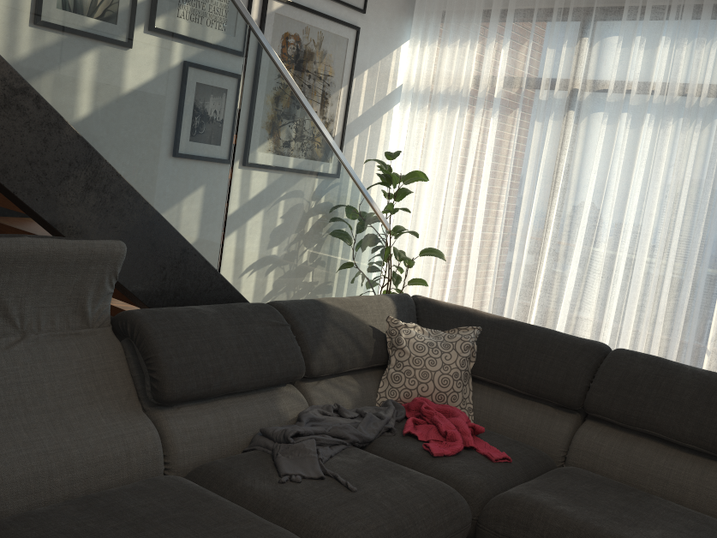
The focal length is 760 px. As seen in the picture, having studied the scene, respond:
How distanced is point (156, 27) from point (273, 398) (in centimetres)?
129

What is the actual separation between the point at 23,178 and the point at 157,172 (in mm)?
499

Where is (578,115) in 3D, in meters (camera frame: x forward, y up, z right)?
(4.56, 0.91, 1.31)

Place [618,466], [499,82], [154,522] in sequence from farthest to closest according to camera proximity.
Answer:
[499,82] > [618,466] > [154,522]

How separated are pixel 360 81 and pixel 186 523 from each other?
149 inches

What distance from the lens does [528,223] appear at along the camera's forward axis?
476cm

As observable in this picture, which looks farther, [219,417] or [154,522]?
[219,417]

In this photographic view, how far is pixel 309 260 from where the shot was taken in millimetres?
3255

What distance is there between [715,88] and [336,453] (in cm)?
311

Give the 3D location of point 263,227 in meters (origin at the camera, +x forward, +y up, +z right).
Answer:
(3.00, 0.16, -0.38)

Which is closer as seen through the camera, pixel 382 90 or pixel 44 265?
pixel 44 265

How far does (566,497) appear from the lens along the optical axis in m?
2.33

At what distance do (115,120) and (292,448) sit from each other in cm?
117

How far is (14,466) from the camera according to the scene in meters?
1.84

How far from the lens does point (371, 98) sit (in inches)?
205

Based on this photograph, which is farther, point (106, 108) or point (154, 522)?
point (106, 108)

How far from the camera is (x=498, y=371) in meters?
3.06

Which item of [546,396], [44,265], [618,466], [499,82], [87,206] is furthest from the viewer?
[499,82]

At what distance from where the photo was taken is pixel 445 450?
8.29 ft

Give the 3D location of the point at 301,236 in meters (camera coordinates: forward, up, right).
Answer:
(3.18, 0.14, -0.24)

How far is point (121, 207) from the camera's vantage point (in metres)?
2.41

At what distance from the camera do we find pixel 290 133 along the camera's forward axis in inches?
119

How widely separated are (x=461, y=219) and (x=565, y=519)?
3037 mm
